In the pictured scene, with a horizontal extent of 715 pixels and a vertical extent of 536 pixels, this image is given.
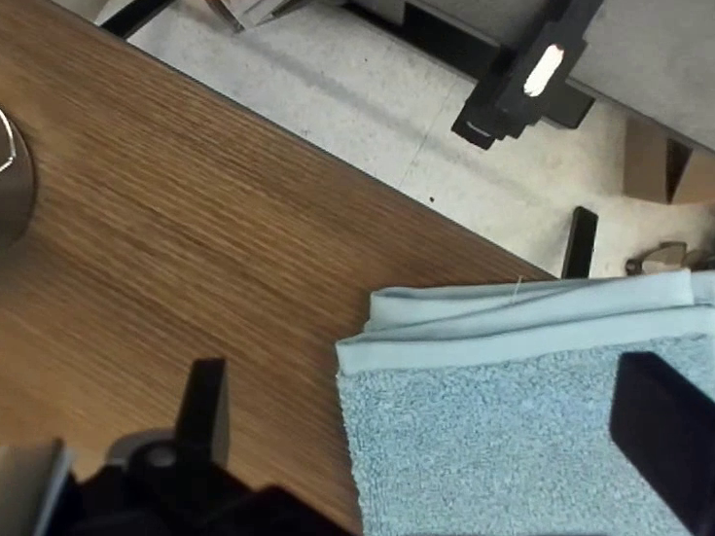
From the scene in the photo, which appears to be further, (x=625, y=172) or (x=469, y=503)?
(x=625, y=172)

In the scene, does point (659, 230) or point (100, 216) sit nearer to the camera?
point (100, 216)

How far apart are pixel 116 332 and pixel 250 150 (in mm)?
124

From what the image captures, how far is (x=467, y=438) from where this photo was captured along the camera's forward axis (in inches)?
14.09

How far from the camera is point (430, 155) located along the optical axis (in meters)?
1.162

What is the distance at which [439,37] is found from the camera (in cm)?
108.9

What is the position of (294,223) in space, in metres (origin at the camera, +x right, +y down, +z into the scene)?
(-0.033, -0.023, 0.368)

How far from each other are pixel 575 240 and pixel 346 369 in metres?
0.793

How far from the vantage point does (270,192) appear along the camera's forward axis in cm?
36.7

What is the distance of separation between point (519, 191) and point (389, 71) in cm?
28.0

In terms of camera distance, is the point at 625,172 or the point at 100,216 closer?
the point at 100,216

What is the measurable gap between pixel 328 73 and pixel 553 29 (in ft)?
2.977

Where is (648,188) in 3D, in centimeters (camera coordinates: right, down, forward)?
(40.8, -11.1, 104.9)

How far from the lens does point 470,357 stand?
1.133 feet

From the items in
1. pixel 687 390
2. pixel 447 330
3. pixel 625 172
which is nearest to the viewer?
pixel 687 390

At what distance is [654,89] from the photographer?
32.4 centimetres

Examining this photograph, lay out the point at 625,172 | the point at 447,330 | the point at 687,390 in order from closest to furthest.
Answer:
the point at 687,390 < the point at 447,330 < the point at 625,172

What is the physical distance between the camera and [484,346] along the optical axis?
1.129ft

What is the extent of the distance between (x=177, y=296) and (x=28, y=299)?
0.279 ft

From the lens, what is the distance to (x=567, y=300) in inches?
13.56

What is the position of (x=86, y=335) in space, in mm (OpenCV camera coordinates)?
(-150, 37, 383)

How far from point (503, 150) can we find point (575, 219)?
6.12 inches

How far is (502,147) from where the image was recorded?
1.154m
